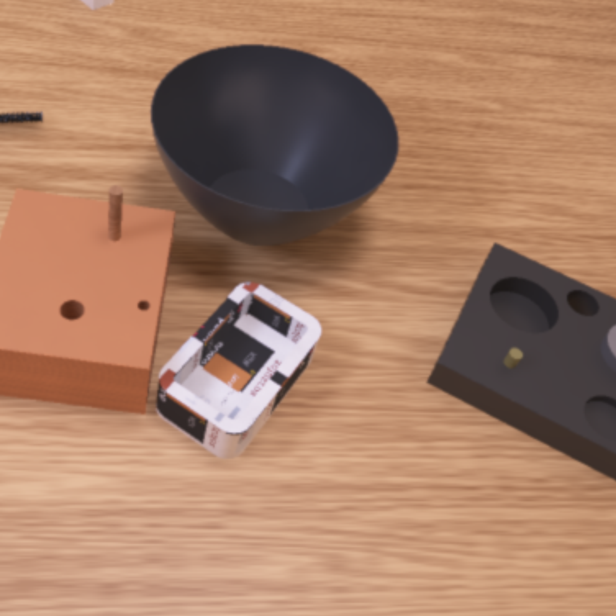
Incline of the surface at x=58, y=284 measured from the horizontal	0°
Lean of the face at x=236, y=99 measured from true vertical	28°
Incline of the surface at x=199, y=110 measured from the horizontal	62°
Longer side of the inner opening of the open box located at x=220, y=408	0.083 m
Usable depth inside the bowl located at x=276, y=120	0.082 m
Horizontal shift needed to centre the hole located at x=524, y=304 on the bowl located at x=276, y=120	0.196 m
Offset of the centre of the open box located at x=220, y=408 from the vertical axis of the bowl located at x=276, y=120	0.149 m
